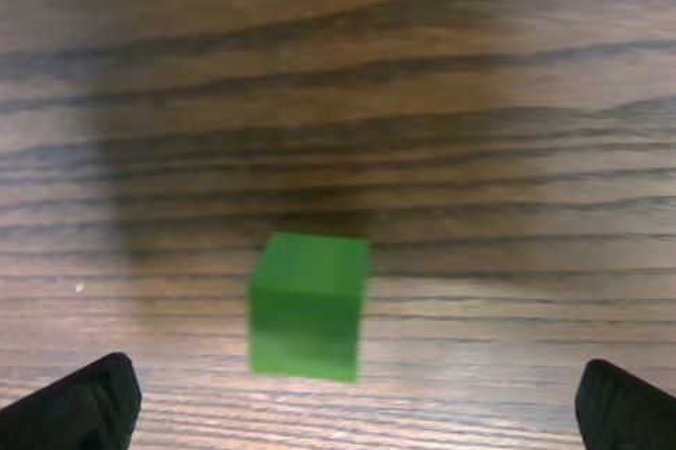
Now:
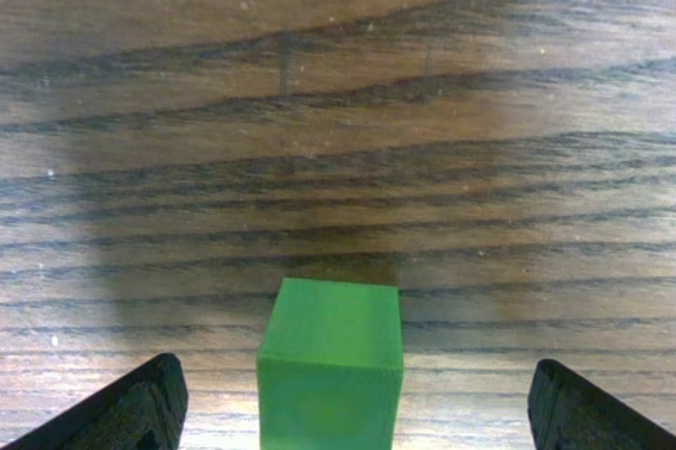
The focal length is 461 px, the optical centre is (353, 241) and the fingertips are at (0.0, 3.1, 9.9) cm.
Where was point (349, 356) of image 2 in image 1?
[321, 288]
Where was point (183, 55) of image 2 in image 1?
[189, 43]
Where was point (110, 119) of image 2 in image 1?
[131, 96]
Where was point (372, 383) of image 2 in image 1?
[338, 307]
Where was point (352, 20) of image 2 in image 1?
[328, 15]
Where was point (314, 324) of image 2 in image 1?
[295, 266]
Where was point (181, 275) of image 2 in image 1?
[188, 229]
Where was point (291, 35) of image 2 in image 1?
[277, 27]
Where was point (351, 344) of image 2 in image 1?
[323, 279]
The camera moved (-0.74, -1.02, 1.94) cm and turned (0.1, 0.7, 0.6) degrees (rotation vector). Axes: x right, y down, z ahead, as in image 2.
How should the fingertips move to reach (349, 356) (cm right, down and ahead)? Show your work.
In image 1: (321, 288)
Lens distortion: small
Corrected for the turn = (321, 288) rotated by (-0.1, -0.7, -0.6) degrees = (316, 289)
Shift in y = 289 - 356 = -67 px
Pixels from centre = 289 - 241 = 48 px
Depth = (focal length * move down - pixels from centre * move ahead) / shift = (461 * (-1.02) - 48 * 1.94) / (-67) = (-470.22 - 93.12) / (-67) = -563.34 / (-67) = 8.4 cm
Right of the camera = (x - centre x) * depth / focal length = (349 - 353) * 8.4 / 461 = -0.1 cm
Down from the camera = (y - centre y) * depth / focal length = (356 - 241) * 8.4 / 461 = 2.1 cm
From the fingertips = (right, down, depth) - fingertips = (-0.1, 2.1, 8.4) - (0.0, 3.1, 9.9) = (-0.1, -1.0, -1.5) cm
Is that point where the fingertips would close? maybe
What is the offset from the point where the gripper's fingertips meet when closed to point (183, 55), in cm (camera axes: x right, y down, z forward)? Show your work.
In image 1: (189, 43)
Lens distortion: small, but there's too little parallax to triangulate reliably
Estimated depth: about 8.3 cm
Right of the camera = (x - centre x) * depth / focal length = (183 - 353) * 8.3 / 461 = -3.1 cm
Down from the camera = (y - centre y) * depth / focal length = (55 - 241) * 8.3 / 461 = -3.3 cm
From the fingertips = (right, down, depth) - fingertips = (-3.1, -3.3, 8.3) - (0.0, 3.1, 9.9) = (-3.1, -6.4, -1.6) cm
Is that point where the fingertips would close? no
